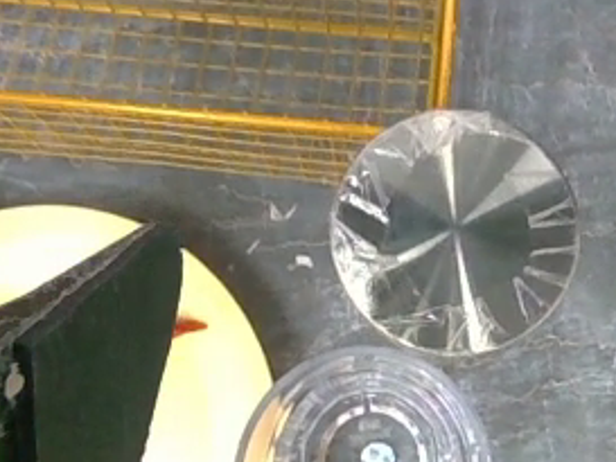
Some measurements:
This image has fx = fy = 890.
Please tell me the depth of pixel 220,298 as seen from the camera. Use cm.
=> 37.6 centimeters
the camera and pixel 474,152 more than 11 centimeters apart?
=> Yes
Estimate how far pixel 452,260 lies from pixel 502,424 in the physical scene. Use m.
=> 0.164 meters
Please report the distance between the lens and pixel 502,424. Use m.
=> 0.376 meters
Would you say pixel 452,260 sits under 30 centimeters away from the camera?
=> Yes
